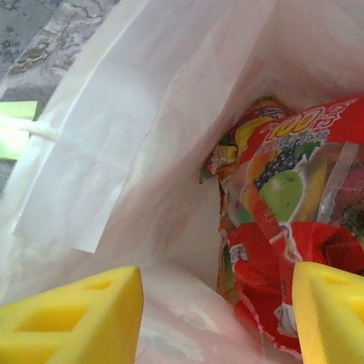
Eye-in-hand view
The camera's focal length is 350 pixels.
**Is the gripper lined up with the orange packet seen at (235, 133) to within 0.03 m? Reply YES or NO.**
NO

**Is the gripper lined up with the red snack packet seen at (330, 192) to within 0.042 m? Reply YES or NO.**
NO

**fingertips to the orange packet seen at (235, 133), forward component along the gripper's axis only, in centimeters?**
23.0 cm in the pointing direction.

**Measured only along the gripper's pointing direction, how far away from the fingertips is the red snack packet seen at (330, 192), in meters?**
The red snack packet seen at (330, 192) is 0.084 m ahead.

